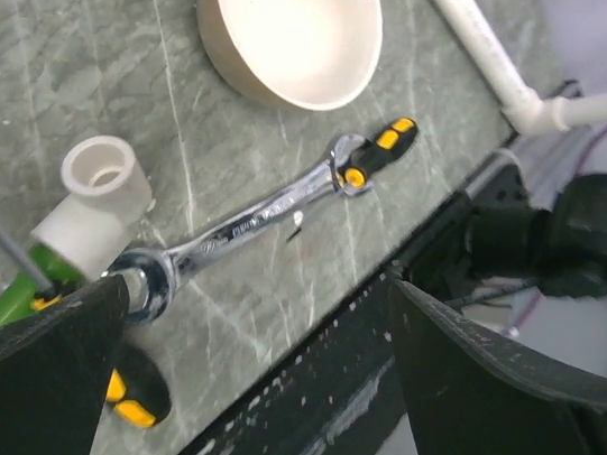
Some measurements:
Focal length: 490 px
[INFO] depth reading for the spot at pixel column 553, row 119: 0.48 meters
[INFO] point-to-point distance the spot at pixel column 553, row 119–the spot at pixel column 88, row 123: 0.42 meters
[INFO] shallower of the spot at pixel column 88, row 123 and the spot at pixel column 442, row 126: the spot at pixel column 88, row 123
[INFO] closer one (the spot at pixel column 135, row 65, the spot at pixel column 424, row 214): the spot at pixel column 135, row 65
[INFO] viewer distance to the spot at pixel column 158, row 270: 0.27 meters
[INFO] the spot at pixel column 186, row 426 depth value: 0.28 meters
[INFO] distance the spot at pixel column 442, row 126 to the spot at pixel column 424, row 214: 0.08 meters
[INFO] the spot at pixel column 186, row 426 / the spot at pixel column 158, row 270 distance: 0.10 meters
